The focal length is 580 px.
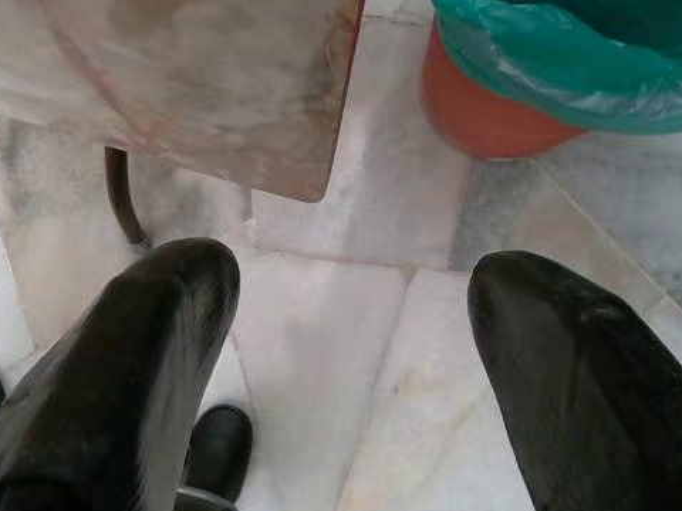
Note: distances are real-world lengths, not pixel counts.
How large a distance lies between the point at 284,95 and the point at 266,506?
514mm

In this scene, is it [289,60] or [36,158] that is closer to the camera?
[289,60]

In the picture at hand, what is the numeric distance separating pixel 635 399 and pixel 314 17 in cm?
17.5

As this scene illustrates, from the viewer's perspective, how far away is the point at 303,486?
2.103ft

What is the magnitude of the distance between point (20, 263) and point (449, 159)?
52.4 centimetres

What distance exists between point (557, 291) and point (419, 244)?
603 millimetres

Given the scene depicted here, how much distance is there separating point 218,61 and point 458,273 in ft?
1.57

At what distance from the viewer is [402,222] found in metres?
0.68

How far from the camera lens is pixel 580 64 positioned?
435 millimetres

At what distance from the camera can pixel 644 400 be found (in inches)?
2.49

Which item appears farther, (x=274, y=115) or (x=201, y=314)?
(x=274, y=115)

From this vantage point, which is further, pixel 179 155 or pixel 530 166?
pixel 530 166

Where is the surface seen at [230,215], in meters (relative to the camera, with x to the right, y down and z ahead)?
(-0.132, -0.048, 0.673)

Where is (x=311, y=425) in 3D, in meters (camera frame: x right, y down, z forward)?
(-0.034, 0.190, 0.649)

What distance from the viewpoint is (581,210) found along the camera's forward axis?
694 millimetres

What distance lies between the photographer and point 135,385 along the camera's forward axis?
0.197 feet

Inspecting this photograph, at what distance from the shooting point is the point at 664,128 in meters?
0.44

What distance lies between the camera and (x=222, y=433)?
0.61 metres

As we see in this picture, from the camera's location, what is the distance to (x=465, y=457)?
2.138 feet

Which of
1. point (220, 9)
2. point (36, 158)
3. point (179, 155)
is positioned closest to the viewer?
point (220, 9)

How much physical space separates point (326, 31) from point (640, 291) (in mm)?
610

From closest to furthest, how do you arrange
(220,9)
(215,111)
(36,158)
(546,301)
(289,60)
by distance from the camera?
1. (546,301)
2. (220,9)
3. (289,60)
4. (215,111)
5. (36,158)

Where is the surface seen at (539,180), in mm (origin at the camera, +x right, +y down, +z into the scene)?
(236, -89, 696)
